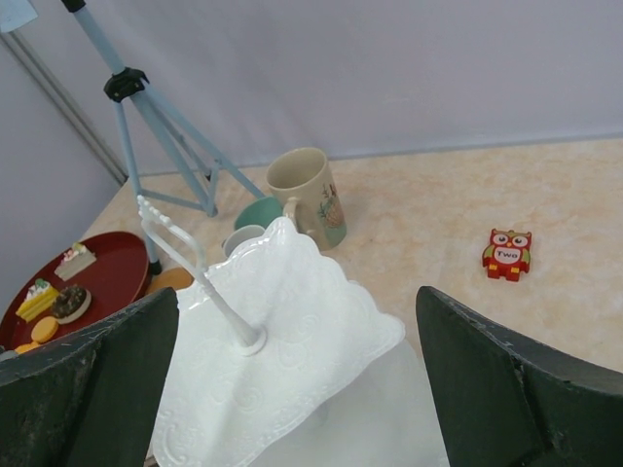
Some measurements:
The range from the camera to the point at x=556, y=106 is 65.2 centimetres.
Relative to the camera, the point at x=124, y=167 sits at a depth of 106.4 centimetres.
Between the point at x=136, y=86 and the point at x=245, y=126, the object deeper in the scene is the point at x=245, y=126.
